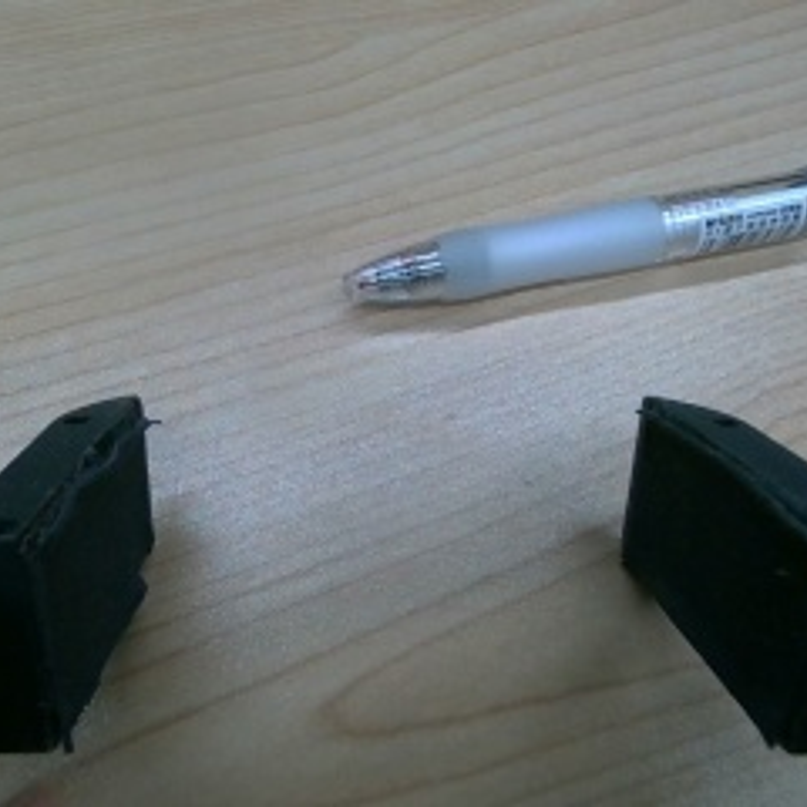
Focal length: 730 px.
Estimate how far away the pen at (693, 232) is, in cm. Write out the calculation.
Real size ≈ 1.1 cm
Endpoints: (685, 194), (698, 257)
Size in the image = √((698 − 685)² + (257 − 194)²) = 64 px
Distance = focal length × real size ÷ size in the image = 730 × 1.1 ÷ 64 = 12.5 cm
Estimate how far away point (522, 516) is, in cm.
11.0
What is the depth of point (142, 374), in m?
0.122
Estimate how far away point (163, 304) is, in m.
0.129
